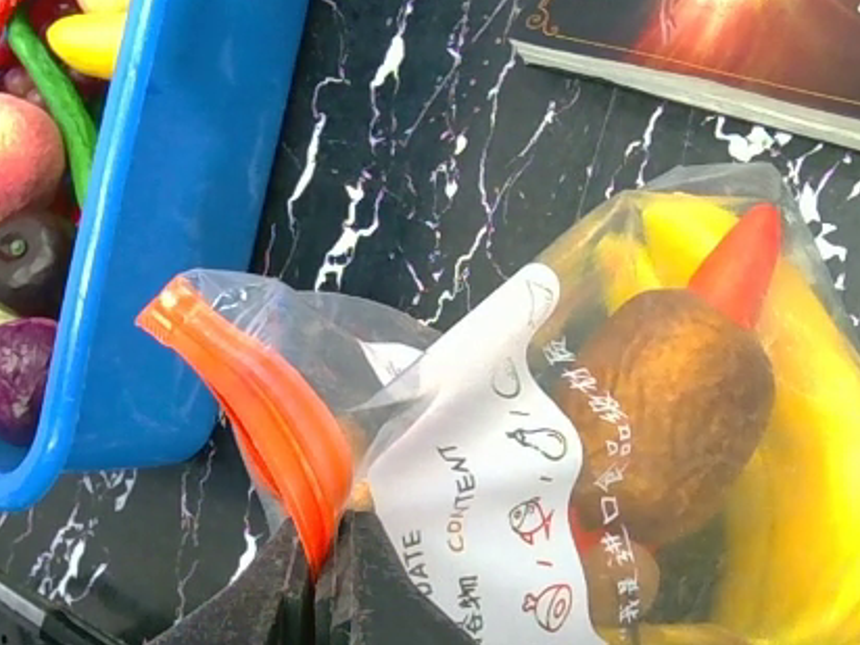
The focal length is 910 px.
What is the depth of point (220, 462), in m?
0.493
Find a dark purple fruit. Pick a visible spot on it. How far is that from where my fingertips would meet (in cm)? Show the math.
Where the fingertips would meet: at (322, 529), depth ≈ 14.9 cm
Dark purple fruit: at (24, 264), depth ≈ 48.0 cm
Forward = object depth - fingertip depth = 48.0 - 14.9 = 33.1 cm
Right of the fingertips ≈ -17.7 cm
Down from the fingertips ≈ -10.3 cm
Distance = √(forward² + right² + down²) = √(33.1² + (-17.7)² + (-10.3)²) = 38.9 cm
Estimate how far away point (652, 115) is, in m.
0.379
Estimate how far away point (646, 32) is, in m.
0.365
